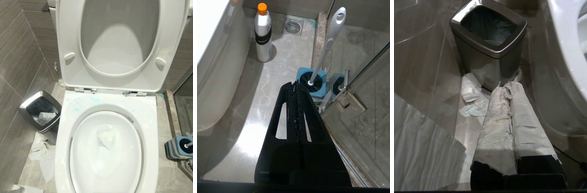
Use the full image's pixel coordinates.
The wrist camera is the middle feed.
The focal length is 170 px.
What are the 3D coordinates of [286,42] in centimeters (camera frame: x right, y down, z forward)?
(-3.8, -26.5, 86.7)

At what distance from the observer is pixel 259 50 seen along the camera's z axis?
28.75 inches

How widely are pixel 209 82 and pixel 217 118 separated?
22.3 centimetres

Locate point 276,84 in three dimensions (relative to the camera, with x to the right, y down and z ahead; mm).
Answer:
(-76, -53, 759)

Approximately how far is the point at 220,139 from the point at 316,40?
617 millimetres

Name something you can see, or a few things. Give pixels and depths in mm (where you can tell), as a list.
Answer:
- bottle (262, 32): 636 mm
- brush (327, 46)

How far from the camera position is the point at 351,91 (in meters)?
0.403

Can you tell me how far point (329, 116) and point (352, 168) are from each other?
205mm

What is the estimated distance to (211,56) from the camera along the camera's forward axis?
1.223ft

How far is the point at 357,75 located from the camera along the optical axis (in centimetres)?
39.0

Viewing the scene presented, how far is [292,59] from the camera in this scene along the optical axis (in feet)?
2.711

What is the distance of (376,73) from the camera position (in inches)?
12.94

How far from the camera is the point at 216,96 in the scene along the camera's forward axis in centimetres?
58.6

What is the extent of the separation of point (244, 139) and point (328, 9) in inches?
29.06

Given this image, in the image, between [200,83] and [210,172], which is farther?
[210,172]

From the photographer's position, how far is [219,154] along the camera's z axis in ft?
2.033

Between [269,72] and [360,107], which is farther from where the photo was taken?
[269,72]

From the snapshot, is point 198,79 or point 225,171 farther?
point 225,171
